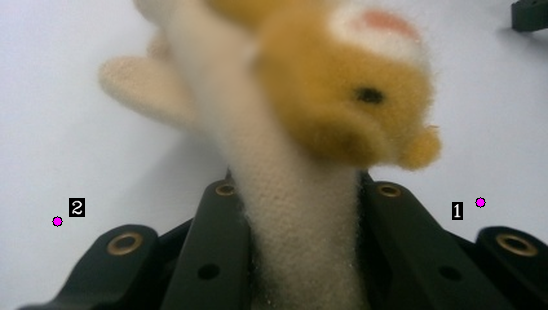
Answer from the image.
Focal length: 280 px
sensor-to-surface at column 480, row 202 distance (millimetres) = 160
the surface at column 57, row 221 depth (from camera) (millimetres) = 142
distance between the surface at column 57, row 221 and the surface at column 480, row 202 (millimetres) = 231
